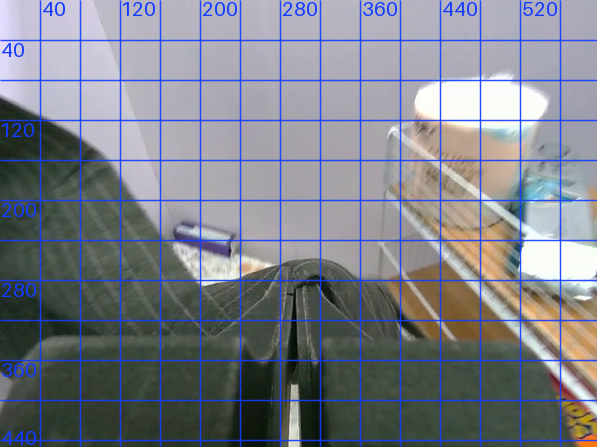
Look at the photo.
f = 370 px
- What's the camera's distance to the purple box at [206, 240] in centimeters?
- about 97.5 centimetres
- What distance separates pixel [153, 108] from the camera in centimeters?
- about 84.6 centimetres
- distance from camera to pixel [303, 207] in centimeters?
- about 81.6 centimetres
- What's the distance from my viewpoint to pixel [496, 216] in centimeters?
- about 34.1 centimetres
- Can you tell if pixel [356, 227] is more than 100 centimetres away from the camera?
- no
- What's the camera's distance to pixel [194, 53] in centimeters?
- about 71.5 centimetres
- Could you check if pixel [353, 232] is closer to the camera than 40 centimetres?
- no
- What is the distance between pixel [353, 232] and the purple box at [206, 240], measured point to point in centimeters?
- about 40.8 centimetres
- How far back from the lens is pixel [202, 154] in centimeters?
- about 86.5 centimetres
